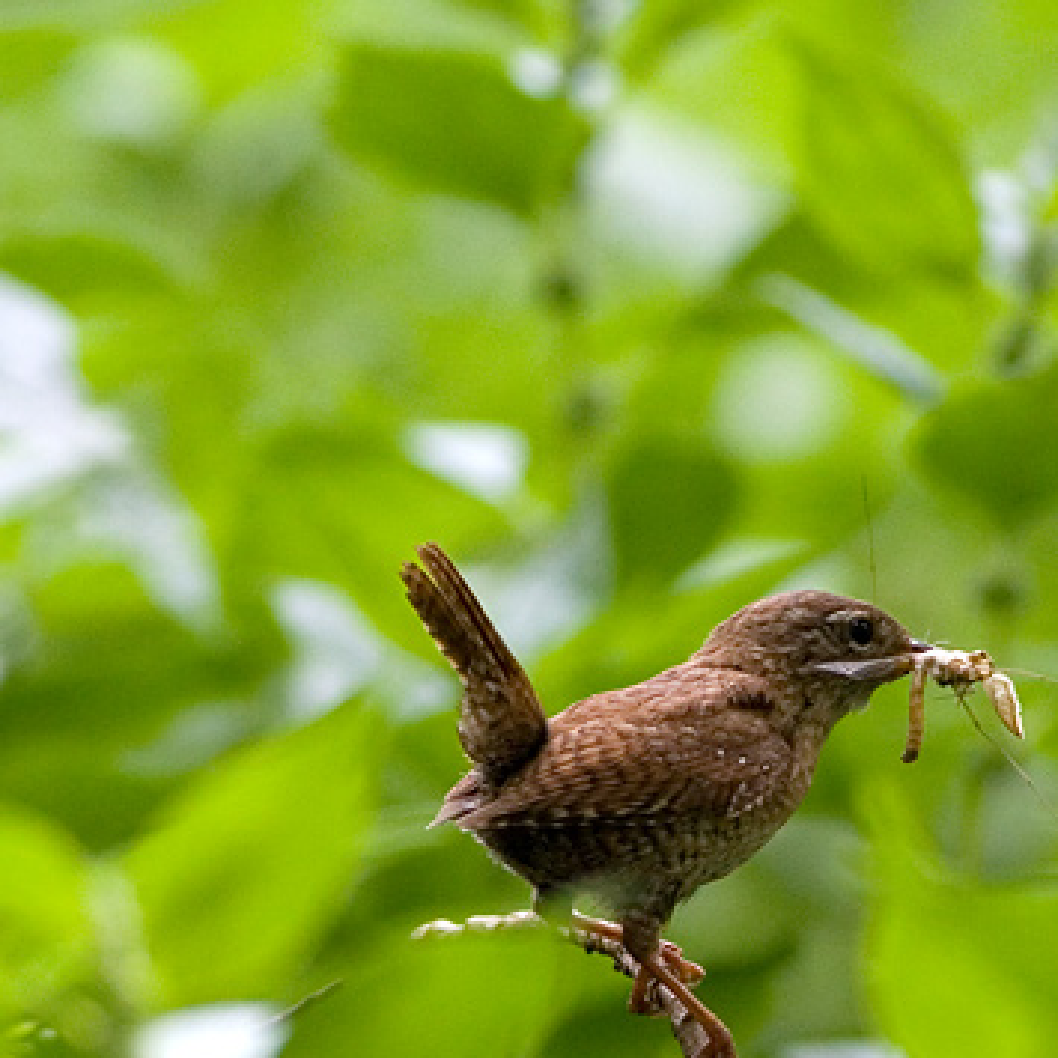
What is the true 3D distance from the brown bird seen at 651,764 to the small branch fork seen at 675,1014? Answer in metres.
0.058 m.
